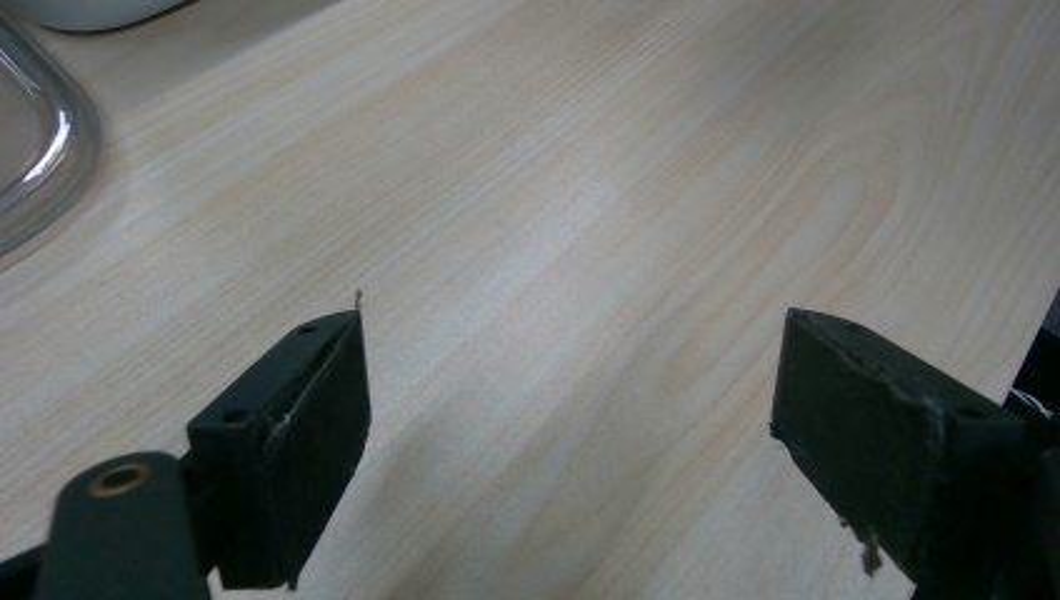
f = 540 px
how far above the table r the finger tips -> About 2.3 cm
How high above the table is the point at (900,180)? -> About 0.0 cm
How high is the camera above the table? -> About 12.4 cm
